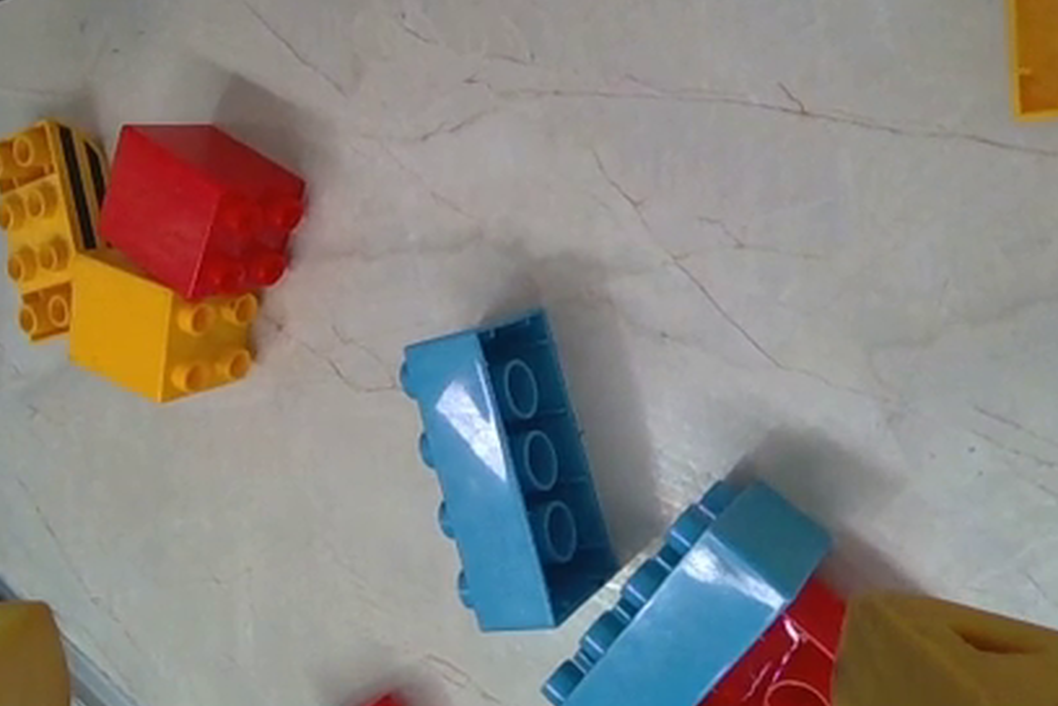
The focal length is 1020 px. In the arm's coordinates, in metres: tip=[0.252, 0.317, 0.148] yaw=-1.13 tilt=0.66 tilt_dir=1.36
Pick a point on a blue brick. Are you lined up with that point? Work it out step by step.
Blue brick: pixel (522, 515)
Where the gripper would land, going straight down: (794, 397)
Offset right in the picture: about -0.047 m
Offset up in the picture: about -0.023 m
Picture right, in the arm's axes = (cos(yaw), sin(yaw)) = (cos(-1.13), sin(-1.13)) = (0.427, -0.904)
Picture up, in the arm's axes = (-sin(yaw), cos(yaw)) = (0.904, 0.427)
Move = offset right * picture right + offset up * picture up = -0.047 * (0.427, -0.904) + (-0.023) * (0.904, 0.427) = (-0.041, 0.033) m
New position = tip + move = (0.252, 0.317) + (-0.041, 0.033) = (0.211, 0.350) m
Distance to move = sqrt((-0.041)^2 + 0.033^2) = 0.053 m
Lined up (within 0.02 m)? 0.053 >= 0.02, so no
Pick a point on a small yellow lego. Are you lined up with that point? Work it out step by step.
Small yellow lego: pixel (164, 346)
Where the gripper would land, going straight down: (794, 397)
Offset right in the picture: about -0.150 m
Offset up in the picture: about 0.004 m
Picture right, in the arm's axes = (cos(yaw), sin(yaw)) = (cos(-1.13), sin(-1.13)) = (0.427, -0.904)
Picture up, in the arm's axes = (-sin(yaw), cos(yaw)) = (0.904, 0.427)
Move = offset right * picture right + offset up * picture up = -0.150 * (0.427, -0.904) + 0.004 * (0.904, 0.427) = (-0.060, 0.137) m
New position = tip + move = (0.252, 0.317) + (-0.060, 0.137) = (0.192, 0.454) m
Distance to move = sqrt((-0.060)^2 + 0.137^2) = 0.150 m
Lined up (within 0.02 m)? 0.150 >= 0.02, so no
